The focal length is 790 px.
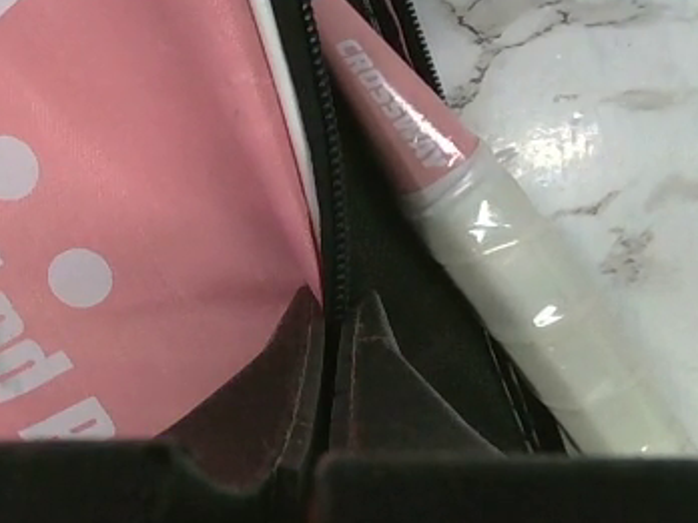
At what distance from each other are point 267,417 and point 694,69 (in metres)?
0.156

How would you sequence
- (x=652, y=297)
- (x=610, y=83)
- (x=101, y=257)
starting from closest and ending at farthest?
(x=101, y=257)
(x=610, y=83)
(x=652, y=297)

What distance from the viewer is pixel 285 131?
0.409 feet

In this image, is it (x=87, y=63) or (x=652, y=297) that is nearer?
(x=87, y=63)

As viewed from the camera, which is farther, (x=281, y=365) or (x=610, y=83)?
(x=610, y=83)

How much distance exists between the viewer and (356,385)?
97 millimetres

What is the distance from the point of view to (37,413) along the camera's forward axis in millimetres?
163

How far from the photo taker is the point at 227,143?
5.33 inches

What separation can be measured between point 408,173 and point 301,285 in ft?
0.118

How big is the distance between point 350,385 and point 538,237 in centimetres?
9.2

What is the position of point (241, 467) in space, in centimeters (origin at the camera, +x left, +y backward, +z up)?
(1.0, -7.2, -1.8)

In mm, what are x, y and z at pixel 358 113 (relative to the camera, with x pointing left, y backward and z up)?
(-2, -159, 30)

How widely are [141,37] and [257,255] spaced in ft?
0.142

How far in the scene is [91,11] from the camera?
0.435 feet

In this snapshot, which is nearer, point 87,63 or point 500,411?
point 87,63

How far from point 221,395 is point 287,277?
0.051 meters

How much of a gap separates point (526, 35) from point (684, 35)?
0.137 ft

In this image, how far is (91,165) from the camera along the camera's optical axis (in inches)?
5.65

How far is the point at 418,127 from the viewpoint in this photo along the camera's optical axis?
15.9 cm

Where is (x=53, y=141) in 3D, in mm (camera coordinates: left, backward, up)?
(54, -143, 22)

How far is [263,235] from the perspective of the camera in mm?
142

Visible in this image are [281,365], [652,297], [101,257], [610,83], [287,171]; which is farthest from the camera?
[652,297]

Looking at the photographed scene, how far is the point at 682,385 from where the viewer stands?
0.224m
